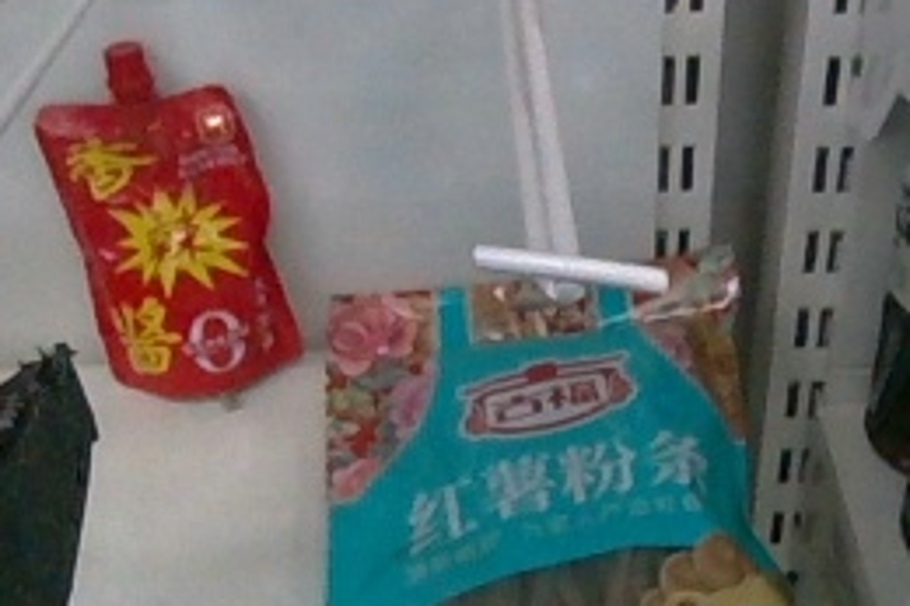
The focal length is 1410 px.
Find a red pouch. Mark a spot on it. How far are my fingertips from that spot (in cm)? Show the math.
Where the fingertips would meet: pixel (649, 420), depth ≈ 10.0 cm
Red pouch: pixel (155, 173), depth ≈ 63.6 cm
Forward = object depth - fingertip depth = 63.6 - 10.0 = 53.6 cm
Right of the fingertips ≈ -17.6 cm
Down from the fingertips ≈ 1.0 cm
Straight-line distance = √(forward² + right² + down²) = √(53.6² + (-17.6)² + 1.0²) = 56.4 cm
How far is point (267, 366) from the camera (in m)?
0.677
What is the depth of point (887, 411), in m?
0.697
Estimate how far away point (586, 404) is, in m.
0.604
